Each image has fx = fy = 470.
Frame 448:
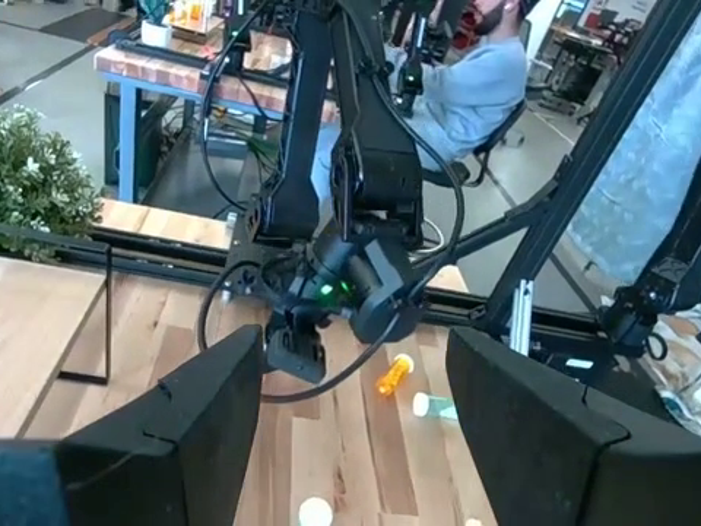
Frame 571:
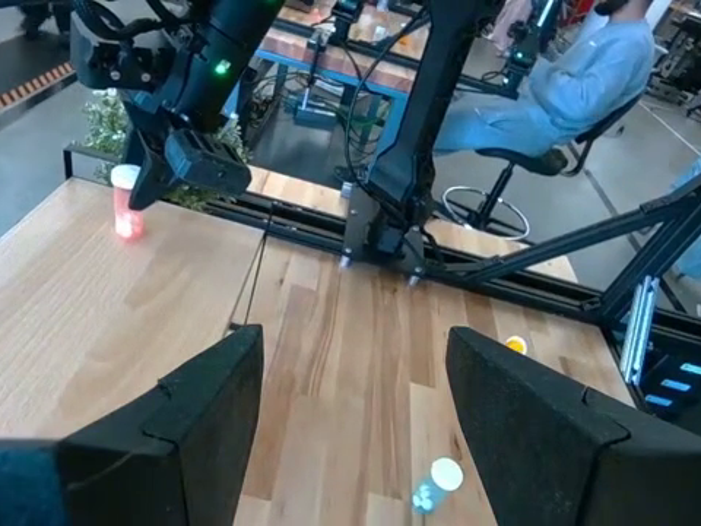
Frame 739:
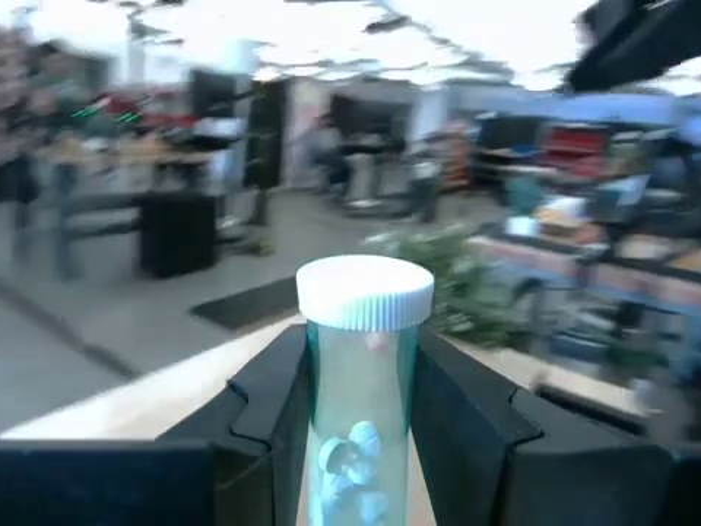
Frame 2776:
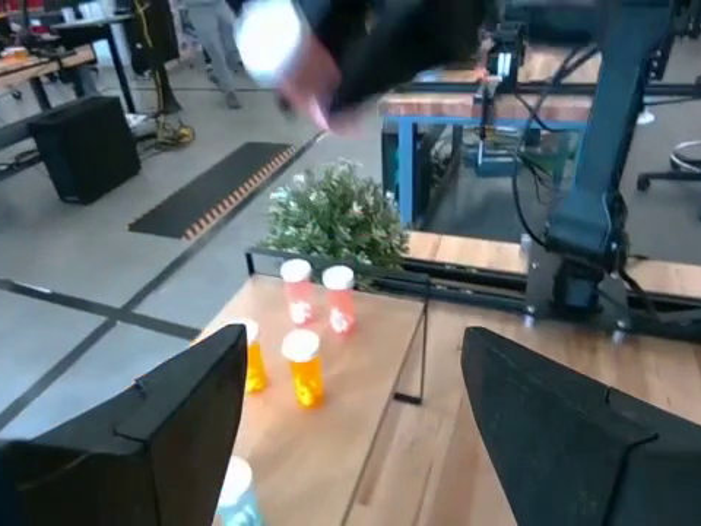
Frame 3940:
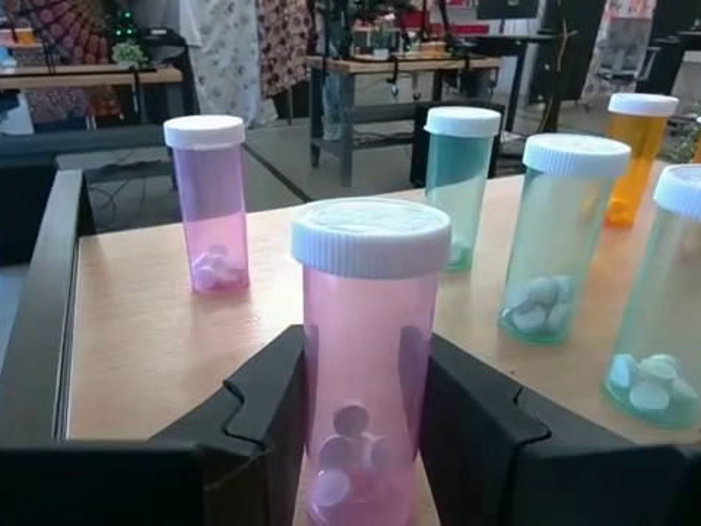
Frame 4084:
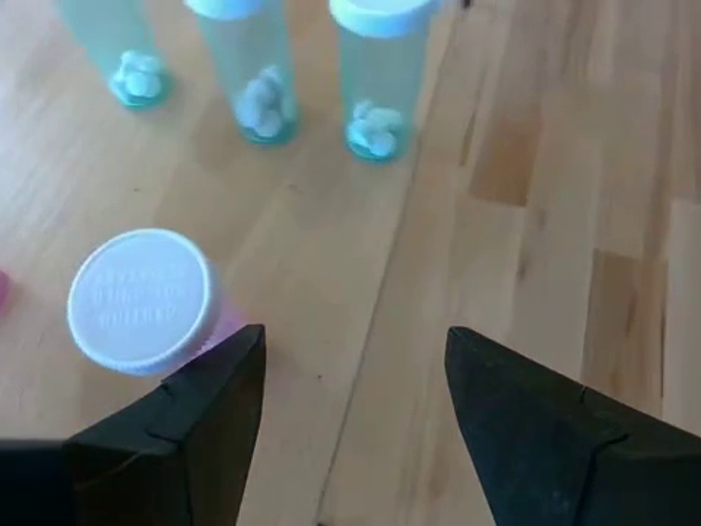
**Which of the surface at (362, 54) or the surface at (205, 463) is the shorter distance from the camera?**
Pretty sure it's the surface at (205, 463).

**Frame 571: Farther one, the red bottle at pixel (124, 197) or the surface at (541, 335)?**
The surface at (541, 335) is more distant.

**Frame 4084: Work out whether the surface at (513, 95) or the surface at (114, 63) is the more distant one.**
The surface at (513, 95) is the more distant one.

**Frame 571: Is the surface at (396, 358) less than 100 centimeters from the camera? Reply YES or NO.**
YES.

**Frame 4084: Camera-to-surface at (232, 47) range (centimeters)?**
The surface at (232, 47) sits about 12.9 centimeters away.

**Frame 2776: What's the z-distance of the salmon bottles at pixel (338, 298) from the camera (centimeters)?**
It's roughly 43.3 centimeters from the lens.

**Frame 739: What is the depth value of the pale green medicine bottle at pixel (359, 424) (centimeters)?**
Somewhere near 9.4 centimeters.

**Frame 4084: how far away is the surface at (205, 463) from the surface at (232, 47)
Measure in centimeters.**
Around 11.0 centimeters.

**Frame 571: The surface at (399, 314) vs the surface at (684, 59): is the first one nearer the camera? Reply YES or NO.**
YES.

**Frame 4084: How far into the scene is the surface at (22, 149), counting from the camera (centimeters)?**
Approximately 16.8 centimeters.

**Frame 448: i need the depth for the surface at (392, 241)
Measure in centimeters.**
The depth is 43.7 centimeters.

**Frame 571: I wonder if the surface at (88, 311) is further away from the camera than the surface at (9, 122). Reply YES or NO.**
NO.

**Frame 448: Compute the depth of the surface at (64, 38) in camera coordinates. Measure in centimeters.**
386.4 centimeters.

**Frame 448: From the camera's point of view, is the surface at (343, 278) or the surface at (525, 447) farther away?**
I think the surface at (343, 278).

